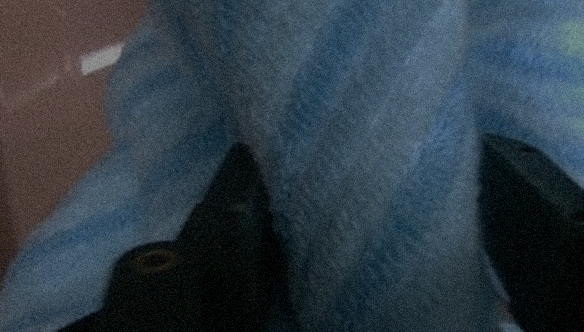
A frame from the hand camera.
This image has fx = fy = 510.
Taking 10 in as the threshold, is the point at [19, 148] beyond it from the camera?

no

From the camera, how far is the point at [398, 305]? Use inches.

2.8 in

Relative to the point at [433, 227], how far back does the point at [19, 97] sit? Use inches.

3.4 in

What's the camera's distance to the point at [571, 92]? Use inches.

3.5 in

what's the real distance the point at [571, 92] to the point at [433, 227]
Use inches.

1.6 in

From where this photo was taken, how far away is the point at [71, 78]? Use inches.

6.3 in

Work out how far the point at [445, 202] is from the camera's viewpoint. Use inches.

2.8 in

